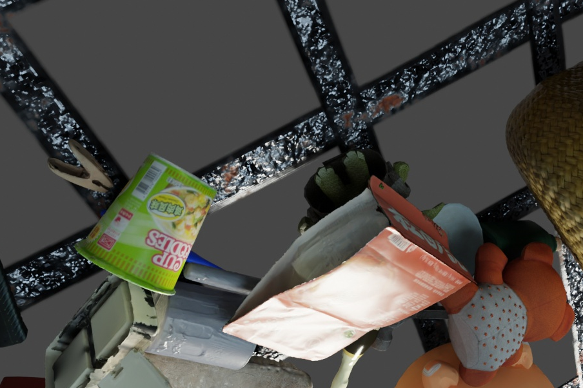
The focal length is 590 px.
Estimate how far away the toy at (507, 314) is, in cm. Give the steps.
Endpoints: (480, 246), (520, 357)
Real size ≈ 14.5 cm
Size in pixels = √((520 - 480)² + (357 - 246)²) = 118 px
Depth = focal length × real size / size in pixels = 590 × 14.5 / 118 = 72.5 cm
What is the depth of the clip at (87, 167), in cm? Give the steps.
Endpoints: (68, 141), (113, 186)
Real size ≈ 5.8 cm
Size in pixels = √((113 - 68)² + (186 - 141)²) = 64 px
Depth = focal length × real size / size in pixels = 590 × 5.8 / 64 = 53.5 cm
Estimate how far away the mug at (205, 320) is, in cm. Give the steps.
Endpoints: (157, 325), (255, 345)
Real size ≈ 10.8 cm
Size in pixels = √((255 - 157)² + (345 - 325)²) = 100 px
Depth = focal length × real size / size in pixels = 590 × 10.8 / 100 = 63.7 cm
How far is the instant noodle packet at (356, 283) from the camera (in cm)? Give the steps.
Endpoints: (424, 216), (285, 356)
Real size ≈ 20.7 cm
Size in pixels = √((424 - 285)² + (356 - 216)²) = 197 px
Depth = focal length × real size / size in pixels = 590 × 20.7 / 197 = 62.0 cm
